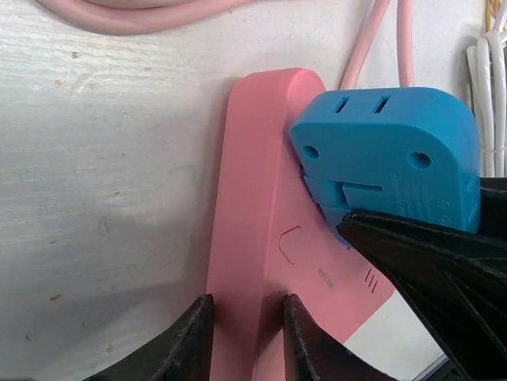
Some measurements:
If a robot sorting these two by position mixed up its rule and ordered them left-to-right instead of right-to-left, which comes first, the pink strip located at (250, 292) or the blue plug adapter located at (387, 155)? the pink strip
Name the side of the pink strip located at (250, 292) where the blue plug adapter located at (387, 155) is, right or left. right
